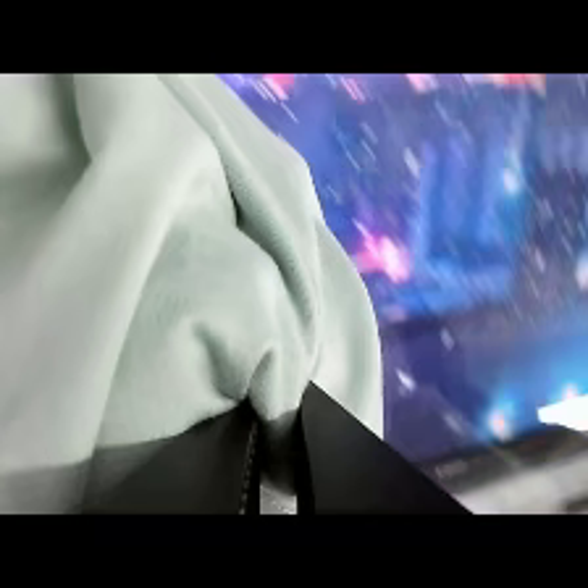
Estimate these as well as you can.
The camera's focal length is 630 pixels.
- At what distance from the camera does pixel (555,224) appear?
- It's about 43.2 cm away.
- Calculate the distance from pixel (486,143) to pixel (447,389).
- I get 16.9 cm.
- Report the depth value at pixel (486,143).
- It's roughly 39.0 cm from the lens.
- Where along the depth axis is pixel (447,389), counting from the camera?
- Around 44.3 cm.
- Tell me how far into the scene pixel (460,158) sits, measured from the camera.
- Roughly 38.8 cm.
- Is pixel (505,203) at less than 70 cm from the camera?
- yes
